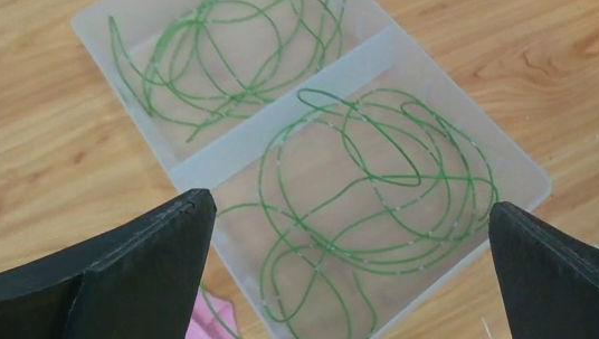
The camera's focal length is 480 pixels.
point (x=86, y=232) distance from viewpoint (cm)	34.7
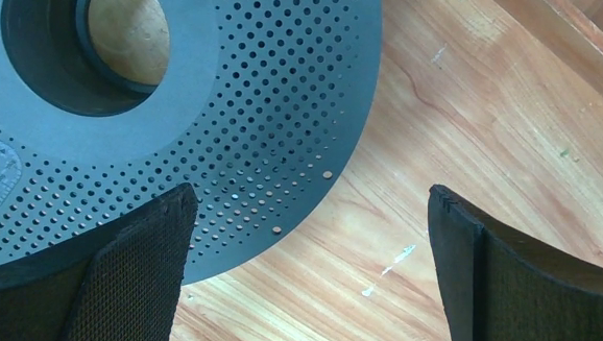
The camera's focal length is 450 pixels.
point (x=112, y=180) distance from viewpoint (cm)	16.9
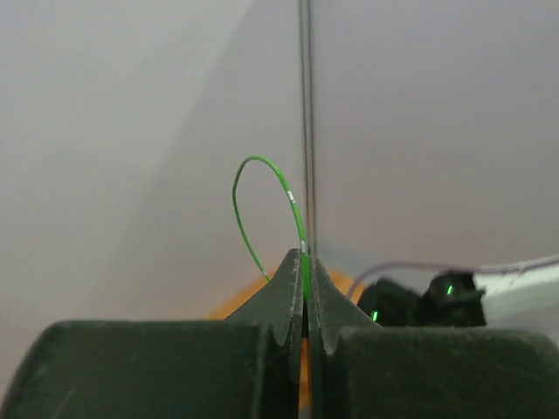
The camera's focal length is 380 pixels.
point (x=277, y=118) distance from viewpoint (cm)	104.0
